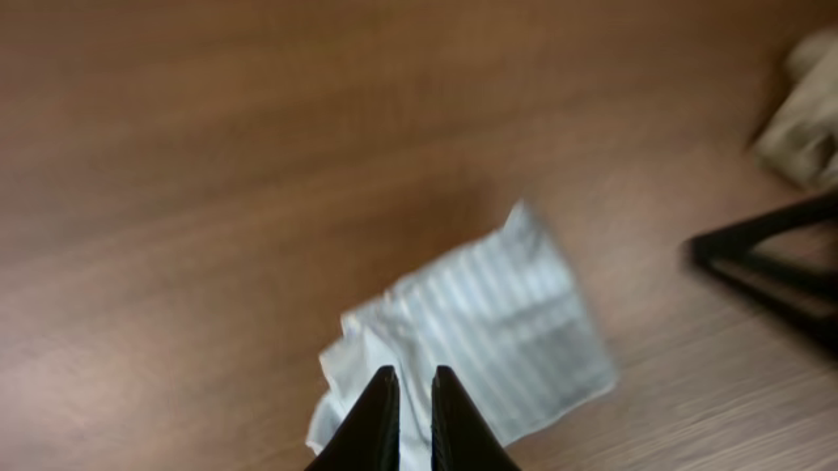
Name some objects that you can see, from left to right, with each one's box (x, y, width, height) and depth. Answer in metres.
white cloth: [306, 203, 309, 268]; 0.250 m
beige cloth: [756, 30, 82, 158]; 0.303 m

